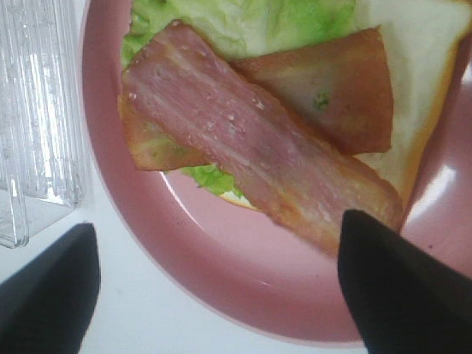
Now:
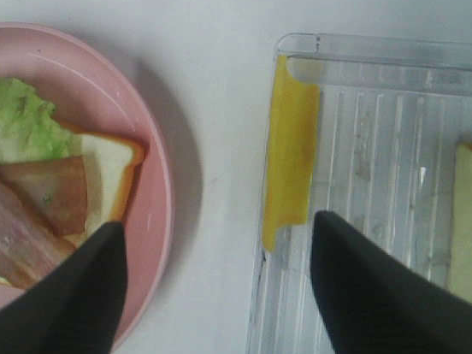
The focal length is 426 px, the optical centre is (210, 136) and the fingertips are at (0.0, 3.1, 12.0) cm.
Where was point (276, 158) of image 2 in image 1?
out of view
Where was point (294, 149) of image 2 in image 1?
out of view
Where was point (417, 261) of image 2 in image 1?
out of view
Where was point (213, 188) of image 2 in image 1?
out of view
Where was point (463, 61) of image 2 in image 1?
out of view
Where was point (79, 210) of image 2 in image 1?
[379, 115]
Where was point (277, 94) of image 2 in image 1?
out of view
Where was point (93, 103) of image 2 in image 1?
out of view
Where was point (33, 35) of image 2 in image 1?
out of view
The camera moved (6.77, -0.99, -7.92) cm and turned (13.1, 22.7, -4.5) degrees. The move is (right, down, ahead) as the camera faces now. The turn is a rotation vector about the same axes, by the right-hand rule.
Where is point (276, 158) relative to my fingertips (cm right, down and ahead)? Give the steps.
Match in image 1: out of view, so can't triangulate
Estimated depth ≈ 19.7 cm
Right of the camera = (x - centre x) · depth / focal length = (276 - 210) · 19.7 / 426 = 3.1 cm
Down from the camera = (y - centre y) · depth / focal length = (158 - 136) · 19.7 / 426 = 1.0 cm
Offset = (right, down, depth) - fingertips = (3.1, 1.0, 19.7) - (0.0, 3.1, 12.0) = (3.1, -2.1, 7.7) cm
Between the fingers? no
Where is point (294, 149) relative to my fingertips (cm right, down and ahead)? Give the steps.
Match in image 1: out of view, so can't triangulate
Estimated depth ≈ 22.9 cm
Right of the camera = (x - centre x) · depth / focal length = (294 - 210) · 22.9 / 426 = 4.5 cm
Down from the camera = (y - centre y) · depth / focal length = (149 - 136) · 22.9 / 426 = 0.7 cm
Offset = (right, down, depth) - fingertips = (4.5, 0.7, 22.9) - (0.0, 3.1, 12.0) = (4.5, -2.4, 10.9) cm
Between the fingers? no
